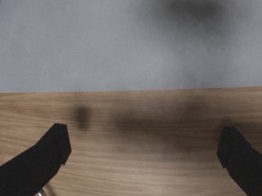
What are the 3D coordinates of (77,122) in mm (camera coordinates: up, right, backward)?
(-21, -45, -160)

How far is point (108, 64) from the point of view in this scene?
0.489ft

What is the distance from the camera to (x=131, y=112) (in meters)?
0.148

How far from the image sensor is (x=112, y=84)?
0.491ft

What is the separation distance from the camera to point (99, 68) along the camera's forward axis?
0.496 ft

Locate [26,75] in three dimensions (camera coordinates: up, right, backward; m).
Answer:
(0.020, -0.101, -0.171)

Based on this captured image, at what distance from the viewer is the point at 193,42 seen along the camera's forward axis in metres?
0.132

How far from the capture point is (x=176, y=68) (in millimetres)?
137

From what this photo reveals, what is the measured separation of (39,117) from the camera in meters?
0.170

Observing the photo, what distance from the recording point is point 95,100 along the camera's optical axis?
0.154 m

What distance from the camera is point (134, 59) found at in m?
0.144
